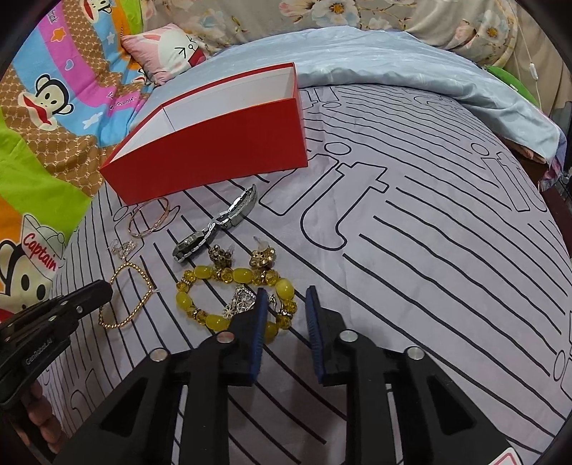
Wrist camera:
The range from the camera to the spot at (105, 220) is 22.4 cm.
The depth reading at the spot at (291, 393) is 9.9 cm.
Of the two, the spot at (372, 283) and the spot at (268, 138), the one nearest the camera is the spot at (372, 283).
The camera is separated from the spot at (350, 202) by 15.9 cm.
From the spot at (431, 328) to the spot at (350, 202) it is 10.5 cm.
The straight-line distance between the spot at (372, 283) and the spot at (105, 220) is 31.7 cm.
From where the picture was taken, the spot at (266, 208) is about 17.3 cm away.
